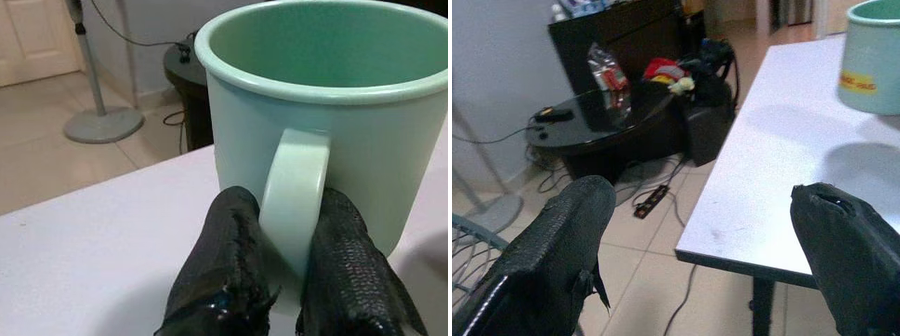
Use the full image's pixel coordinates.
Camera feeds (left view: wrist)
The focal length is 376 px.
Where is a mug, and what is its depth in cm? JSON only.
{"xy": [334, 115], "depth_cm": 8.1}
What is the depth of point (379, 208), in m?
0.11
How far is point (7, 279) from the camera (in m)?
0.21
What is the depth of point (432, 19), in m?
0.12
